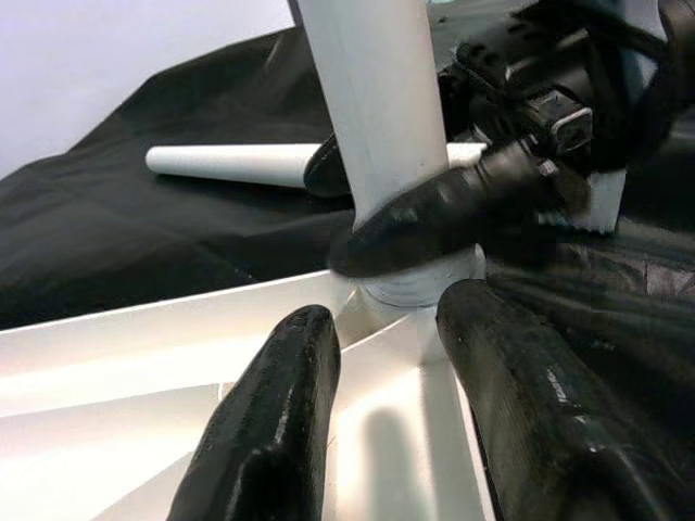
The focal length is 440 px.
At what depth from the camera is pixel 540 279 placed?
0.218 m

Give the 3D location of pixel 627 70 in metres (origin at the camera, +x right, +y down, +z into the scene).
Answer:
(0.085, -0.059, 0.136)

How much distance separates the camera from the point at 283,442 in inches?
2.32

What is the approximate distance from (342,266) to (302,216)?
158mm

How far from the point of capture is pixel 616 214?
0.222 meters

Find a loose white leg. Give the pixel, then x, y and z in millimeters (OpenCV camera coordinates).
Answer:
[244,165], at (-83, -74, 343)

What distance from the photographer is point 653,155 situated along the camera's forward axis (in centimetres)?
15.1

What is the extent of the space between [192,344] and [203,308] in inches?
0.96

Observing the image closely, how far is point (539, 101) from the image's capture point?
0.459 ft

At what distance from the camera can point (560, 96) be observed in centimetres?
13.9

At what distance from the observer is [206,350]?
21.4 centimetres

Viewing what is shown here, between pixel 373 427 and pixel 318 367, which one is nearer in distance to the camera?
pixel 318 367

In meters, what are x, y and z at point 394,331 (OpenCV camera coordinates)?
(0.016, 0.026, 0.162)

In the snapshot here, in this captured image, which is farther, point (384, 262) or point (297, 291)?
point (297, 291)

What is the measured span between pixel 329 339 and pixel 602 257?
0.591ft

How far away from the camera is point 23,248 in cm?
33.7

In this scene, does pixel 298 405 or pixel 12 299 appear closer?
pixel 298 405

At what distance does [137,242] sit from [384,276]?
23.3 cm
